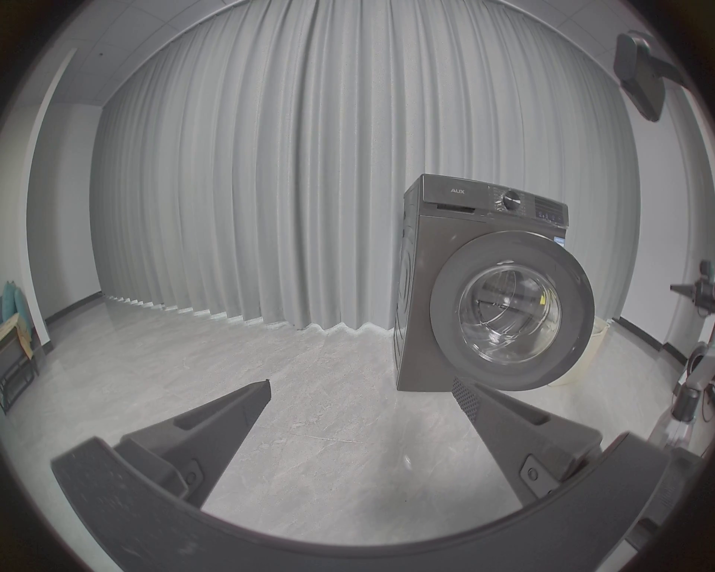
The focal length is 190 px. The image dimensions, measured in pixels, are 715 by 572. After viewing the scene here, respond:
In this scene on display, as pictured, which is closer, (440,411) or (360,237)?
(440,411)

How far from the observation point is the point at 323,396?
755 mm

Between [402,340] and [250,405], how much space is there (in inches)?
29.28

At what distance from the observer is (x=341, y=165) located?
0.961 meters

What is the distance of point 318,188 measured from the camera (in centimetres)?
99.2

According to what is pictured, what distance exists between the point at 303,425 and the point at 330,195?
111.2 centimetres

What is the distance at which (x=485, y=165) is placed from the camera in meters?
0.863

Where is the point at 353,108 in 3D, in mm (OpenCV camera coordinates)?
(-13, -963, 821)

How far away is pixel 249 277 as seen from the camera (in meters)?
1.210

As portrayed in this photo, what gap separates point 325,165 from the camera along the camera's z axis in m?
0.958

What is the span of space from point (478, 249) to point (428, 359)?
43.8cm

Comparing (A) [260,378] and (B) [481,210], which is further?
(A) [260,378]

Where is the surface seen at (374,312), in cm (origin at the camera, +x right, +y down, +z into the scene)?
(12.0, 17.7, 126.0)

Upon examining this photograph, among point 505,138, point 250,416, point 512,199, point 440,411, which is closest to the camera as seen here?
point 250,416

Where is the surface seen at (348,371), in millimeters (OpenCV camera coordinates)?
(-38, 421, 911)

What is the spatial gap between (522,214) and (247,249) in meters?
1.402

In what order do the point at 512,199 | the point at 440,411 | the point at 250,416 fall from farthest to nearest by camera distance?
the point at 440,411 > the point at 512,199 > the point at 250,416

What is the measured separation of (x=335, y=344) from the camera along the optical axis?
3.693ft

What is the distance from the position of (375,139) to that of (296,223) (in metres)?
0.653

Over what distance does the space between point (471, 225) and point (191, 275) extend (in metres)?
1.775

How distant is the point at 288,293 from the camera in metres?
1.203

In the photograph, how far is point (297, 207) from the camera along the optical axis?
104.4 cm

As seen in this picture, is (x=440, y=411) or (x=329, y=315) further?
(x=329, y=315)
